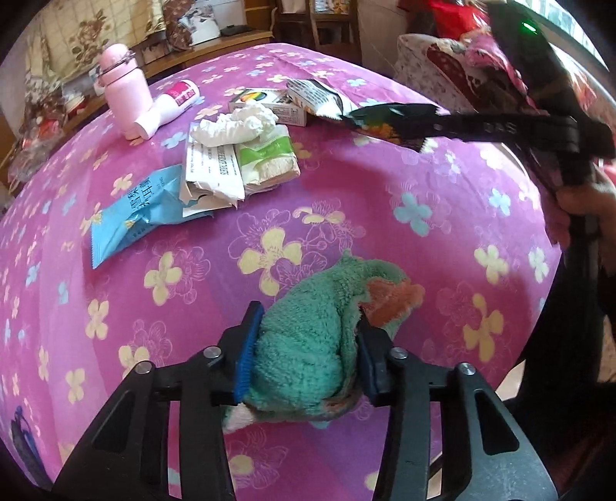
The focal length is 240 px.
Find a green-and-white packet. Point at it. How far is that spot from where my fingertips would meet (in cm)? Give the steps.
Where the fingertips would meet: at (304, 314), depth ≈ 13.1 cm
Green-and-white packet: at (265, 157), depth ≈ 19.1 cm
Ahead = object depth − fingertip depth = 19.1 − 13.1 = 6.0 cm
Right of the fingertips ≈ -3.3 cm
Down from the fingertips ≈ -11.5 cm
Straight-line distance = √(ahead² + right² + down²) = √(6.0² + (-3.3)² + (-11.5)²) = 13.4 cm
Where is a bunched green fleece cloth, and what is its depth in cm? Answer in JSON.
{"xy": [308, 347], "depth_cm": 9.2}
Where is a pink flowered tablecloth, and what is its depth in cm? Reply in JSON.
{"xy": [442, 270], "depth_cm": 15.8}
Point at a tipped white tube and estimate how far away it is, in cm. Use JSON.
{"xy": [169, 106], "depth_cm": 25.7}
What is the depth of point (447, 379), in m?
0.066
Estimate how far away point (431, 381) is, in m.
0.065
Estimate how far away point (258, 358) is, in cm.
8.9
